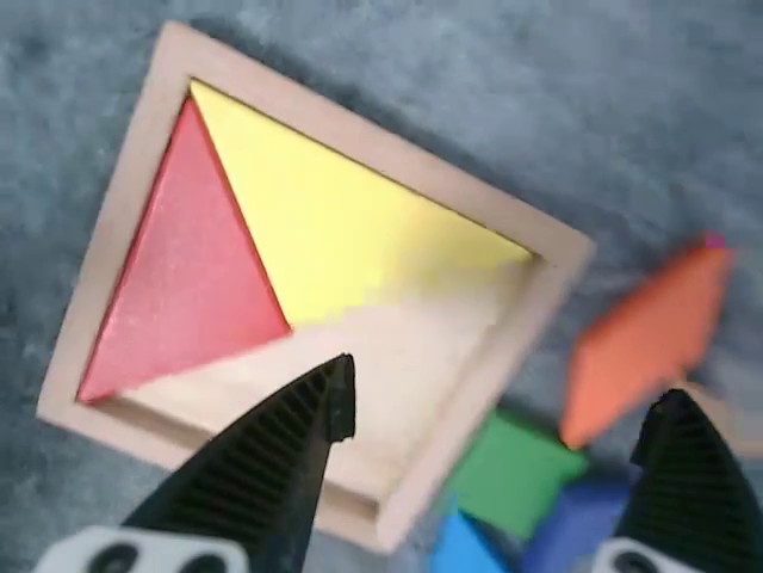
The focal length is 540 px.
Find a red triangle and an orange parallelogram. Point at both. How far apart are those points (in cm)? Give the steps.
Red triangle: pixel (180, 288), depth ≈ 15.2 cm
Orange parallelogram: pixel (644, 336), depth ≈ 15.4 cm
Gap in the image plane ≈ 13.2 cm
Depth gap = 15.4 − 15.2 = 0.2 cm
Total distance = √(gap in the image plane² + depth gap²) = √(13.2² + 0.2²) = 13.2 cm
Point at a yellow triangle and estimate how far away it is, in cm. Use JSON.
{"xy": [347, 239], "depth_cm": 14.6}
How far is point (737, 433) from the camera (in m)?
0.17
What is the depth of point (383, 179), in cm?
14.2
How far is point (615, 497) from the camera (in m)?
0.17
